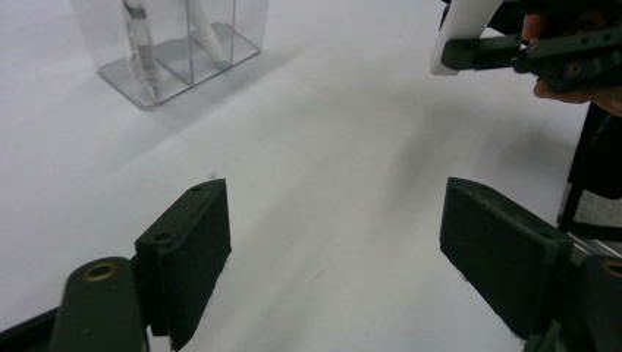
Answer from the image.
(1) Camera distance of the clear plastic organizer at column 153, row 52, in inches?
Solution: 7.8 inches
